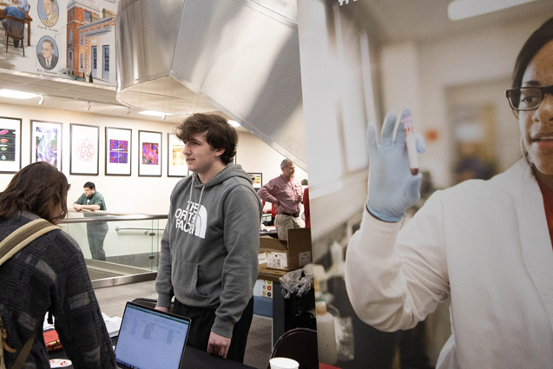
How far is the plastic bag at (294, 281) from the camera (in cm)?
382.2
